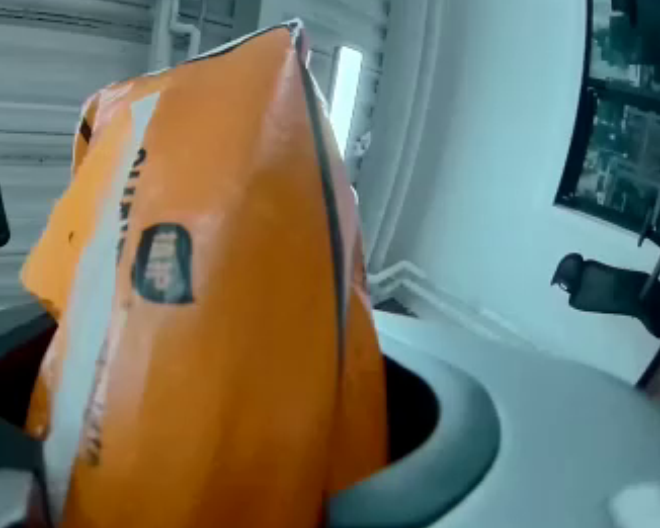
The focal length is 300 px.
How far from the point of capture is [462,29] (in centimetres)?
199.4

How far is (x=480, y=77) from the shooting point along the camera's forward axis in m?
2.053

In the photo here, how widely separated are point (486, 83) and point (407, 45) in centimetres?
65.0

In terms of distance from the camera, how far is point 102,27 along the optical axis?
83.2 centimetres

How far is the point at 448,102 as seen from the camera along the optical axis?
7.395ft

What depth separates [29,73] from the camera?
0.709m

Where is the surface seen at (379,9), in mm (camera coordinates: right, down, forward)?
(558, -1900, 1968)

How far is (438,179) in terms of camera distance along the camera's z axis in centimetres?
246.9

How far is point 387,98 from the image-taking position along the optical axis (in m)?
2.110

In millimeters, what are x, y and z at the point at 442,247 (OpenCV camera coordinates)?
(879, -99, 2564)

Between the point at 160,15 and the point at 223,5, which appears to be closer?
the point at 160,15

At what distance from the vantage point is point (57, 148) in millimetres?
985

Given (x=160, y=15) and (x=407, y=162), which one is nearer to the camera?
(x=160, y=15)

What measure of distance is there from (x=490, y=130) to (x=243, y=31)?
184.0cm

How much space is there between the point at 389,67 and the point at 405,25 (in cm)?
33.2

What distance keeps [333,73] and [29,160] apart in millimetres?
1602

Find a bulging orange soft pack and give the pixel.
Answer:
[211, 253]
